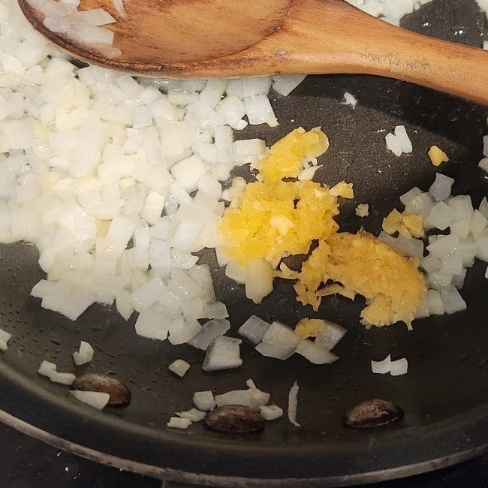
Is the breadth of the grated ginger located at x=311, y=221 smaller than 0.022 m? Nope
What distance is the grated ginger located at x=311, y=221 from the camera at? Somewhere near 25.7 cm.
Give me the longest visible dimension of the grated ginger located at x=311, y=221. Roughly 6.5 cm at its longest.
